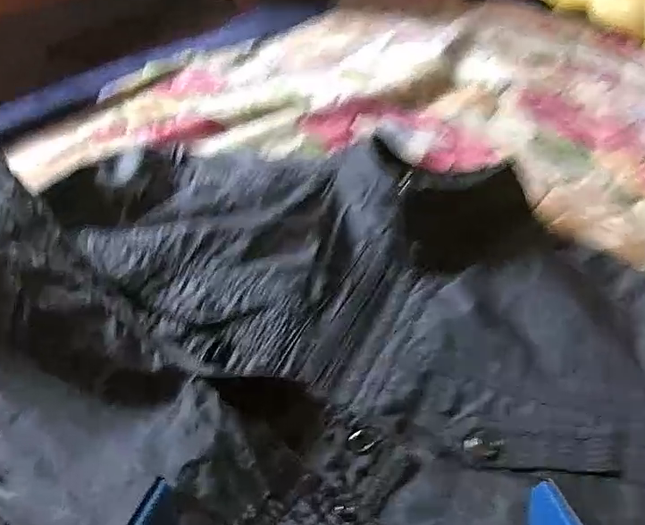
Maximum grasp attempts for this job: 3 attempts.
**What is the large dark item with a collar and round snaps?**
It is a dark jacket.

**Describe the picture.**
A dark, wrinkled jacket lies spread out on a floral-patterned fabric, with two blue gripper tips at the bottom edge.

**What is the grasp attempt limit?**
The limit is 3 attempts.

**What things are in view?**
A dark jacket, a floral fabric, a dark blue edge behind it, something yellow in the top right corner, and two blue gripper tips are in view.

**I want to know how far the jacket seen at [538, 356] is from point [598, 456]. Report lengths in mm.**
76

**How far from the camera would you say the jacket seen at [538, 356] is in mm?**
307

